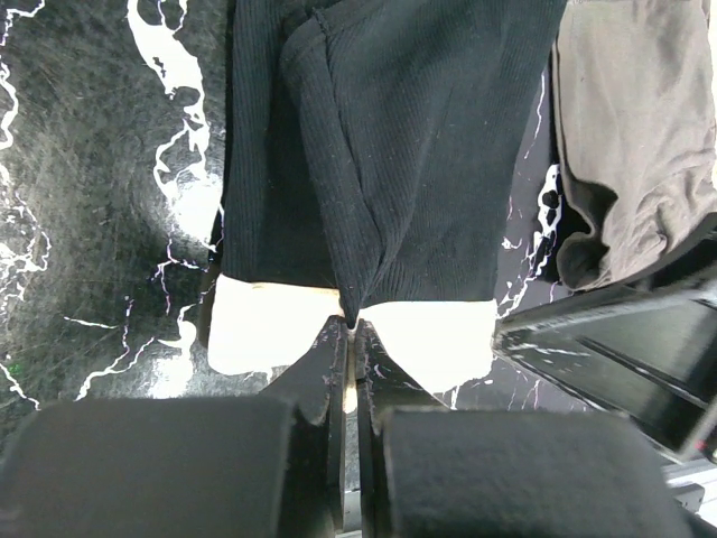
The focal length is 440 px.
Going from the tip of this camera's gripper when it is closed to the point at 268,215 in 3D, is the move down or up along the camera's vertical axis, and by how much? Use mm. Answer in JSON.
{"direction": "up", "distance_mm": 41}

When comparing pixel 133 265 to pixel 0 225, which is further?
pixel 133 265

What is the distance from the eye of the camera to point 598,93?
0.260 metres

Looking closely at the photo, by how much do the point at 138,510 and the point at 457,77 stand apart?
19.8cm

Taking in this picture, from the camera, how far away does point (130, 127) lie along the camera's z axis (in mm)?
144

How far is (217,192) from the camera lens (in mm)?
163

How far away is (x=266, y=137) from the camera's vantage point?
0.531 ft

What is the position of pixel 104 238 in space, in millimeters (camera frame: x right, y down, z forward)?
(-86, -12, 147)

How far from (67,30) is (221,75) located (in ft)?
0.150

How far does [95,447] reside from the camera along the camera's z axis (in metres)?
0.032

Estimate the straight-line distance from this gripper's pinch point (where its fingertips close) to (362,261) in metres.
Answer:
0.023

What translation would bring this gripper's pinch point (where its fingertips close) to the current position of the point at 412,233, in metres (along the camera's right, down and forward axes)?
(0.023, -0.035, 0.029)

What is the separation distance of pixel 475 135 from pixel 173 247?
142 millimetres

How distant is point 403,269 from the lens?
0.559ft

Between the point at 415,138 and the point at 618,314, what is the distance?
4.28 inches

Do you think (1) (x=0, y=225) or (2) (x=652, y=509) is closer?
(2) (x=652, y=509)

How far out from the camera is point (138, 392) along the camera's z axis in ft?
0.535

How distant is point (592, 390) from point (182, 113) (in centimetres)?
19.4

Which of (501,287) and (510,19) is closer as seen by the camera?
(510,19)

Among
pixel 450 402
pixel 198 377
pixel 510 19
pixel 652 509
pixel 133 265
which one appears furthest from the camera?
pixel 510 19

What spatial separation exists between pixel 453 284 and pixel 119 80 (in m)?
0.142

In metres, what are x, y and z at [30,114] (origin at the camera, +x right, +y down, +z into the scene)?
(-0.099, -0.048, 0.130)

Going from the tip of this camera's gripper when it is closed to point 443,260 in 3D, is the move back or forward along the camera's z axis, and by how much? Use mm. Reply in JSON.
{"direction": "forward", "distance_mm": 34}

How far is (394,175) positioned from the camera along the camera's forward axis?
0.551 feet

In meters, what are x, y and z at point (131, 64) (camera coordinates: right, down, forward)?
(-0.074, -0.068, 0.140)

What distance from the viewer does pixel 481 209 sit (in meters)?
0.206

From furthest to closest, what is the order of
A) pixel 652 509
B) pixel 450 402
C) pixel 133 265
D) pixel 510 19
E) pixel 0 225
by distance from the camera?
pixel 510 19, pixel 133 265, pixel 0 225, pixel 450 402, pixel 652 509
